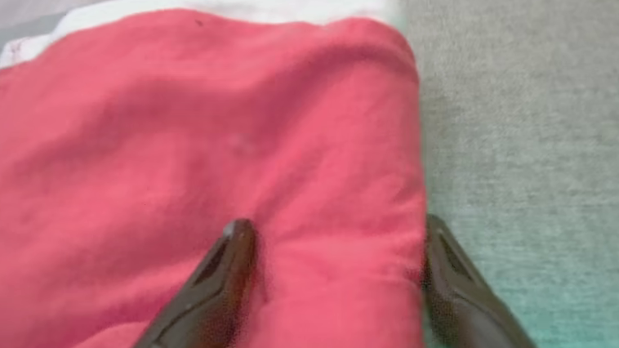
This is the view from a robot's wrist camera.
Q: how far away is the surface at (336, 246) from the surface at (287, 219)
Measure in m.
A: 0.015
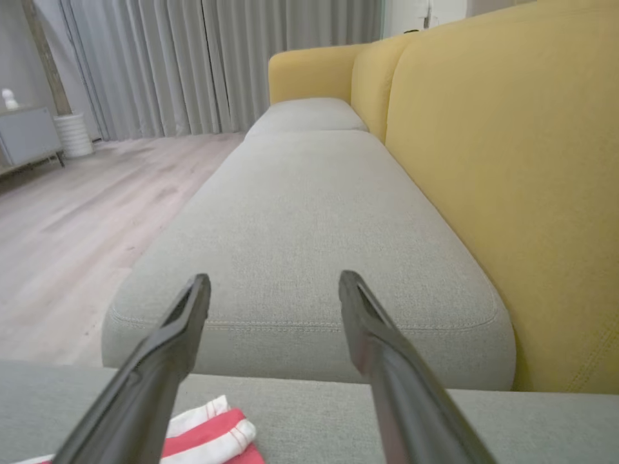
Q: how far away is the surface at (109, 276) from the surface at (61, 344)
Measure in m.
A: 0.325
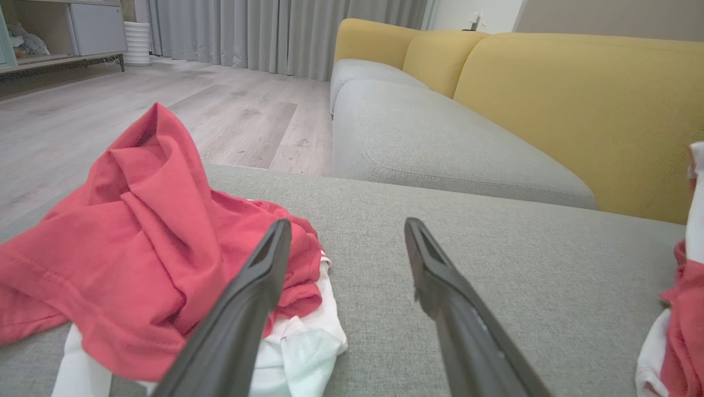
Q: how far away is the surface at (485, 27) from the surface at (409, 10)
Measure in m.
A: 1.635
